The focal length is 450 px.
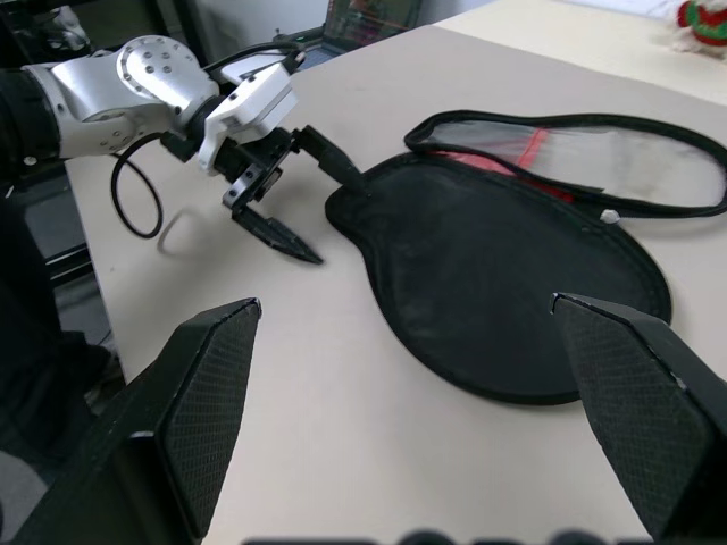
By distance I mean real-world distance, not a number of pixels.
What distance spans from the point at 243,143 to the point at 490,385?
0.773ft

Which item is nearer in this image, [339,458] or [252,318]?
[252,318]

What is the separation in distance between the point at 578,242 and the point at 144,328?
32.8 cm

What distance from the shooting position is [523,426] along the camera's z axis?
0.242m

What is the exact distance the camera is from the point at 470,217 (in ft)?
1.169

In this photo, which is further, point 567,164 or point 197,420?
point 567,164

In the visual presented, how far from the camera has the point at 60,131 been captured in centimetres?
28.6

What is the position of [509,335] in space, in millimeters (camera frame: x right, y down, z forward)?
(94, 38, 275)

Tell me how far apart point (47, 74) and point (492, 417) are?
1.146 feet

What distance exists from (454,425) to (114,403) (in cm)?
21.5

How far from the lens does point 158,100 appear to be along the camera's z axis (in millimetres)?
320

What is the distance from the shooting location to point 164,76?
1.044 ft

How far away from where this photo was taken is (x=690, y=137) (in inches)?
16.39

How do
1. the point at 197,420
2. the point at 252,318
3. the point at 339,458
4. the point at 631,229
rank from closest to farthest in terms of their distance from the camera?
the point at 197,420 < the point at 252,318 < the point at 339,458 < the point at 631,229

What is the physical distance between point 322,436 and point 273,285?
13.3 cm

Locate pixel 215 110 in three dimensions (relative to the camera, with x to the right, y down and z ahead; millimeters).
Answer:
(-96, -110, 300)

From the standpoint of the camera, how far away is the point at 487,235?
0.339 meters

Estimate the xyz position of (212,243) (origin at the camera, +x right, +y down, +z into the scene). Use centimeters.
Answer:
(-12.7, -2.7, 39.4)

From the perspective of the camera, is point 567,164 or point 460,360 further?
point 567,164

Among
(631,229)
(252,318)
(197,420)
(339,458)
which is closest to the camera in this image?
(197,420)

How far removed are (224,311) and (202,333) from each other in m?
0.013

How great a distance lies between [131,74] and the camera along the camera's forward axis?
1.026ft

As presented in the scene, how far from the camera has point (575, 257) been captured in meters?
0.315
